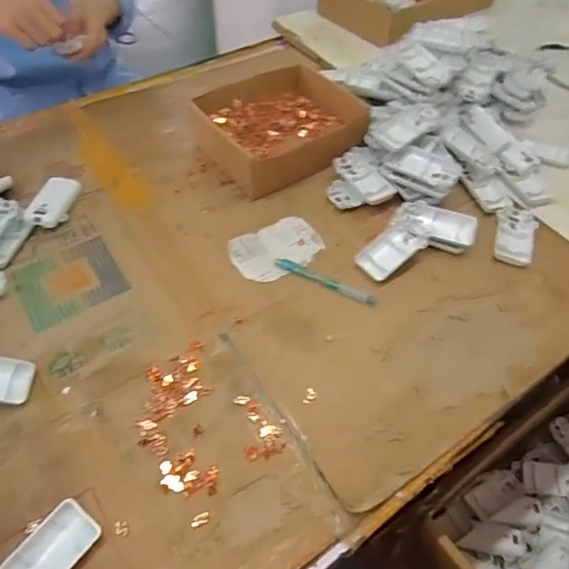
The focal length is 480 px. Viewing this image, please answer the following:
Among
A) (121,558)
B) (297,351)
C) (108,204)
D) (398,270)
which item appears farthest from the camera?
(108,204)

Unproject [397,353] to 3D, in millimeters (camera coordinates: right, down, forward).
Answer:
(123, 75, 528)

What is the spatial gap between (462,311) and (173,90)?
1.976ft

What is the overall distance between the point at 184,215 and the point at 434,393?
378mm

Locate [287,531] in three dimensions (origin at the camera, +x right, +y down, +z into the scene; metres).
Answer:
(0.002, 0.216, 0.422)

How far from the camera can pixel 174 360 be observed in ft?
1.676

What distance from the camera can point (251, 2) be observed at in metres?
1.244

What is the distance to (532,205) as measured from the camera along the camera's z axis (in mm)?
659

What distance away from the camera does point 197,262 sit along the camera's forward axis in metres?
0.592

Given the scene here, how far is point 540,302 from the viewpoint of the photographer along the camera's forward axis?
0.581 m

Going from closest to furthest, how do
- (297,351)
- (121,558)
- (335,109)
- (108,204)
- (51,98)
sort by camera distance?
(121,558) → (297,351) → (108,204) → (335,109) → (51,98)

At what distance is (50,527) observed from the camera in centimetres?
40.7

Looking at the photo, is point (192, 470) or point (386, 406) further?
point (386, 406)

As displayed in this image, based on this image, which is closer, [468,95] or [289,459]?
[289,459]

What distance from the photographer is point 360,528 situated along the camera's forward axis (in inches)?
16.93

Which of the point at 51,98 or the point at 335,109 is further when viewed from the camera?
the point at 51,98

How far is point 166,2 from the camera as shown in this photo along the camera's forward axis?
92.17 inches

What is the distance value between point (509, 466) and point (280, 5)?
1141 mm

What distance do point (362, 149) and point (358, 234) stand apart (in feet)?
0.515

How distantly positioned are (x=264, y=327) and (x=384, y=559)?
416mm

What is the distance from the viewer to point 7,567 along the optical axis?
388mm

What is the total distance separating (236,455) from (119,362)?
0.158 meters

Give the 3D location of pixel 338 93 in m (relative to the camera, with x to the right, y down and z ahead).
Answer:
(0.080, -0.283, 0.713)
